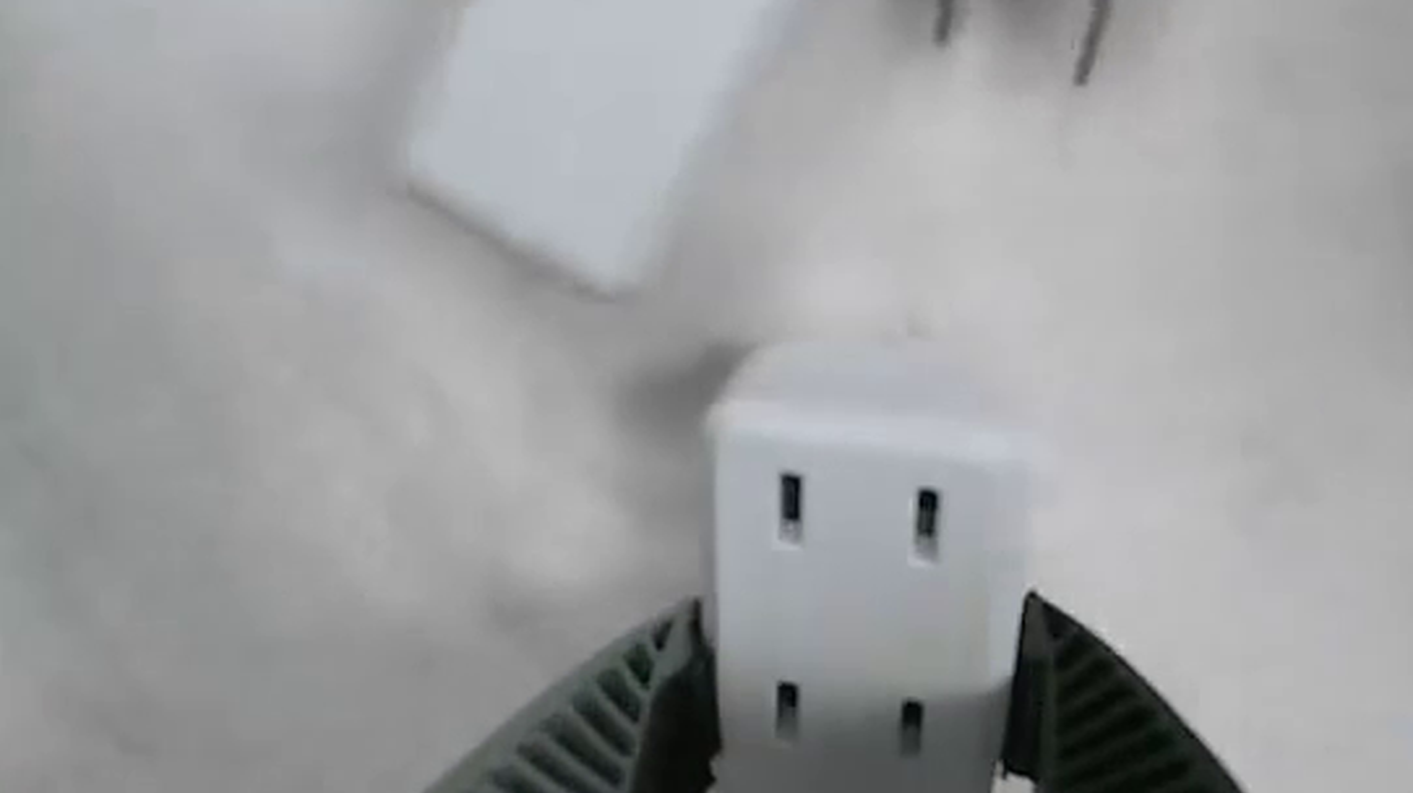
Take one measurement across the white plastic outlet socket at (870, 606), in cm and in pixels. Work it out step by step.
Real size ≈ 2.8 cm
Opposite edges: (707, 606), (1023, 606)
Size in pixels = 1023 − 707 = 316 px
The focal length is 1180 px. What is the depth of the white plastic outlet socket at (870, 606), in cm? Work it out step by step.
Distance from the camera = focal length × real size / size in pixels = 1180 × 2.8 / 316 = 10.5 cm
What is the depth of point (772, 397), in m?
0.10
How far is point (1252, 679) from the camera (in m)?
0.12
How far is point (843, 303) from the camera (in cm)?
10.5
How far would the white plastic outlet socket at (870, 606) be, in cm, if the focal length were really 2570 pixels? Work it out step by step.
Distance from the camera = focal length × real size / size in pixels = 2570 × 2.8 / 316 = 22.8 cm
